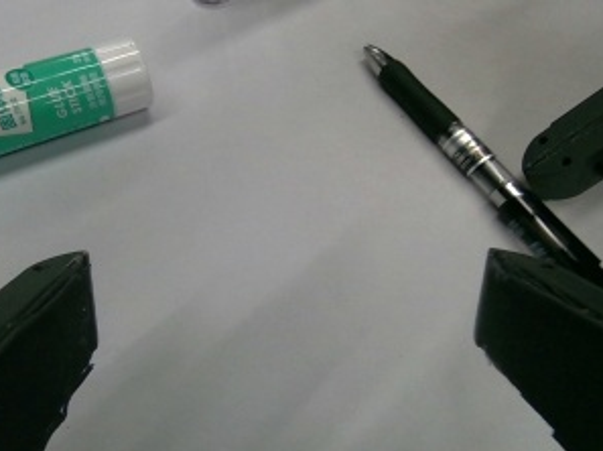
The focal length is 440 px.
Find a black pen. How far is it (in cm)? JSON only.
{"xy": [555, 244], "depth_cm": 14.9}
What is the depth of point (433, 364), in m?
0.13
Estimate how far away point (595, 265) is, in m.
0.14
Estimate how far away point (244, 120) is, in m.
0.17
